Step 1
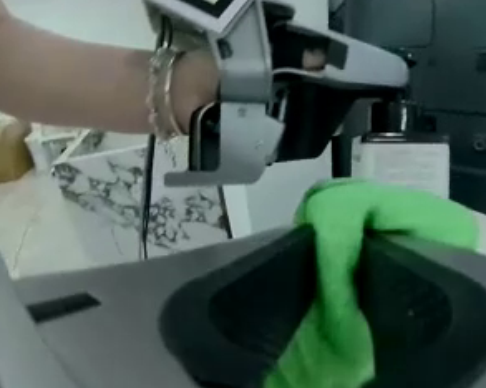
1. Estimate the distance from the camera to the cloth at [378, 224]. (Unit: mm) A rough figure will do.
95mm
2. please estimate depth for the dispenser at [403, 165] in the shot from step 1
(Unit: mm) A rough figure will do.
142mm
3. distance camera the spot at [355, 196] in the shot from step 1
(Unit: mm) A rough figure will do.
98mm
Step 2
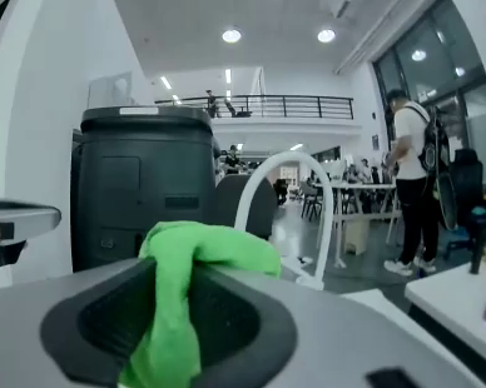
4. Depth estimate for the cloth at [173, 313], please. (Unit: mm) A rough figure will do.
98mm
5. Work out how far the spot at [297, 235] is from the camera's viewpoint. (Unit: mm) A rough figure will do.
2699mm
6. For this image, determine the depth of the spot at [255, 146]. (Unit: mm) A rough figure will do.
5862mm
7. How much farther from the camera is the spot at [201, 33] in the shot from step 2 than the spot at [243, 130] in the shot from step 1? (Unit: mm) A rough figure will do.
3632mm
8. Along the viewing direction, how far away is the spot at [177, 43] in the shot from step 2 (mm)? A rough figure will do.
3952mm
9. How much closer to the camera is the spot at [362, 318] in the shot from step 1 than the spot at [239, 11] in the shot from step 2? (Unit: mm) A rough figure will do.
3221mm
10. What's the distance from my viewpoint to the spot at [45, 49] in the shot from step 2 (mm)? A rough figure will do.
244mm
